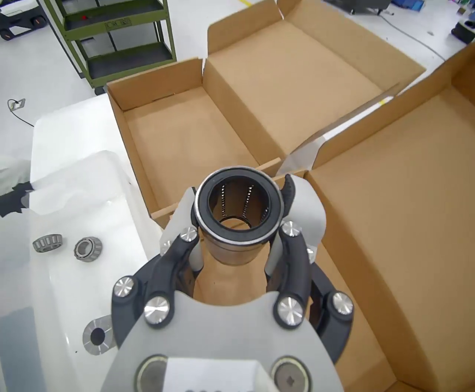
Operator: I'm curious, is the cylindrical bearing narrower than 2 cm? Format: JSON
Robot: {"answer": false}
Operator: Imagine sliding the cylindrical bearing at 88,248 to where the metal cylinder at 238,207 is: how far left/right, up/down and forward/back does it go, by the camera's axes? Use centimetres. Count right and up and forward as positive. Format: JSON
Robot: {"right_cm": 23.1, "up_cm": 8.0, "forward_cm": -13.1}
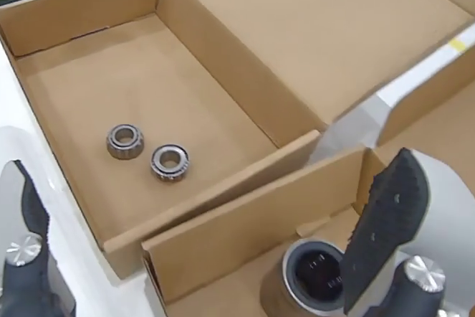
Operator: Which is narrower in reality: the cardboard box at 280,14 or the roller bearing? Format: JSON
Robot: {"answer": "roller bearing"}
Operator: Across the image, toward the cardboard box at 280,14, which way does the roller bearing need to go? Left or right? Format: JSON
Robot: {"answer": "right"}
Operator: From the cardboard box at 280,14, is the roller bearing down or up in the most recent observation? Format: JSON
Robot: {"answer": "down"}
